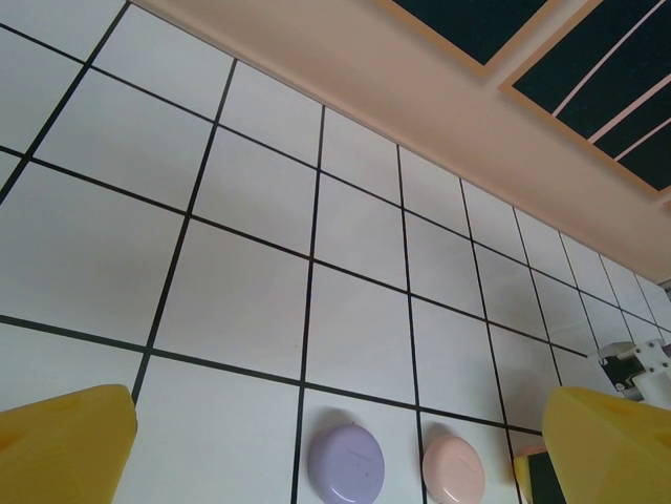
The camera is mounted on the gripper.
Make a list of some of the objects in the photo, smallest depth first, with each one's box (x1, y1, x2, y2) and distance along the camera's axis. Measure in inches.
1. purple round container: [308, 424, 385, 504]; 9.6 in
2. pink round container: [423, 435, 485, 504]; 11.1 in

